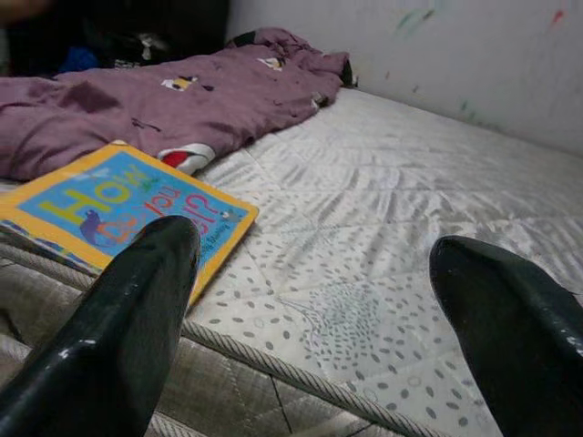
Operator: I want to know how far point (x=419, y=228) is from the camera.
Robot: 502 millimetres
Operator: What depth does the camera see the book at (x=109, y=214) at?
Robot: 338 millimetres
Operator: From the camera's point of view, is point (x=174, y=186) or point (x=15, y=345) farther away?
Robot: point (x=174, y=186)
